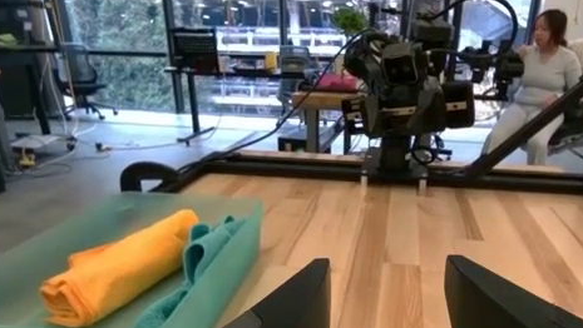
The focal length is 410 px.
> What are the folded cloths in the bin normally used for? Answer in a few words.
wiping and drying things
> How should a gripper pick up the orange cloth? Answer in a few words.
pinch a fold and lift gently
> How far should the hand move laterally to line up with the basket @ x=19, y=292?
left by 32.2 cm
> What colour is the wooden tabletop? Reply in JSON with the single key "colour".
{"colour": "light brown"}
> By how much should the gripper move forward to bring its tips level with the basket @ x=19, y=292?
23.1 cm
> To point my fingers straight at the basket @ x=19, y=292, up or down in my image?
down
